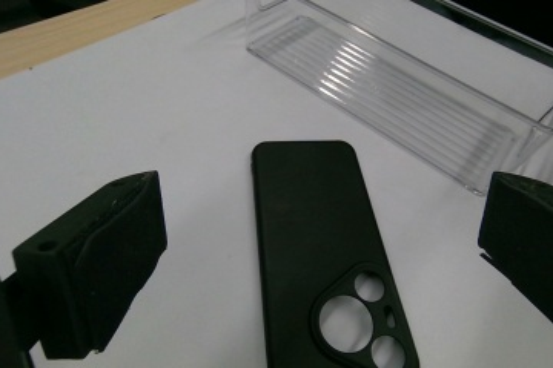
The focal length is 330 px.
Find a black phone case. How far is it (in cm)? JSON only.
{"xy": [320, 241], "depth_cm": 20.4}
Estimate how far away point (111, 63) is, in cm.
28.7
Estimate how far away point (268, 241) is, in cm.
20.0
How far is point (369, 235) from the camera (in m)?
0.210
